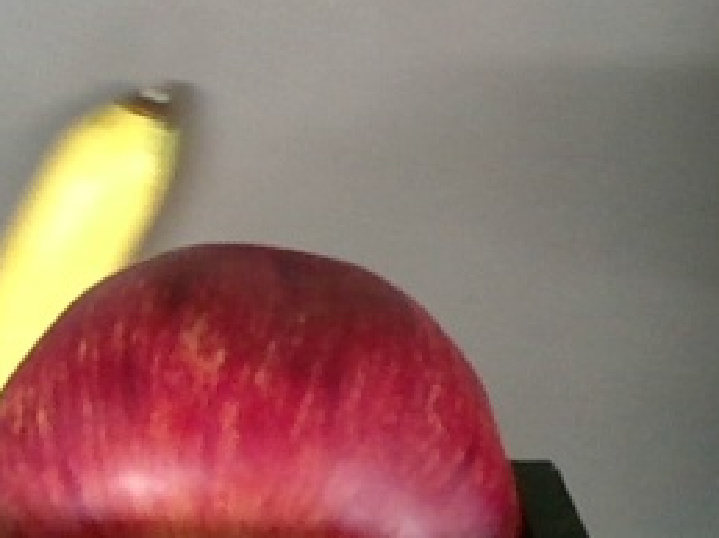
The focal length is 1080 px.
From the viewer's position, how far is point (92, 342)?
5.04 inches

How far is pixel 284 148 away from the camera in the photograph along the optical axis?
0.36 m

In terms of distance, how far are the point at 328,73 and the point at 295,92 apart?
0.01m

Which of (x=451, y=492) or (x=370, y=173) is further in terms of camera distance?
(x=370, y=173)

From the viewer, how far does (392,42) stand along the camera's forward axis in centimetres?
34.6

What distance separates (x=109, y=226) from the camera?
1.079ft

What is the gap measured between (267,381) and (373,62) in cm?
24.2

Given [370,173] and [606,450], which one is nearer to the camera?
[370,173]

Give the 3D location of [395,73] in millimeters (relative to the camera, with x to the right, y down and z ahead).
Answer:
(12, -65, 351)

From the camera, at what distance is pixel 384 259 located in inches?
14.79

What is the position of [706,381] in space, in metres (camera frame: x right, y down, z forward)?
(0.124, 0.039, 0.399)

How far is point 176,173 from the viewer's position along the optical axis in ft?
1.18

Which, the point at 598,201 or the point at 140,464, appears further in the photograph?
the point at 598,201

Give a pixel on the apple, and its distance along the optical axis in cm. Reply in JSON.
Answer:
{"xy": [229, 517], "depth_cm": 11.7}

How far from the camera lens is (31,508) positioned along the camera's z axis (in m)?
0.12

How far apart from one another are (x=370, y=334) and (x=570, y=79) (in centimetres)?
24.5

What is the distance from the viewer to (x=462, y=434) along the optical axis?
128 mm

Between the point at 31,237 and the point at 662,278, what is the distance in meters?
0.21
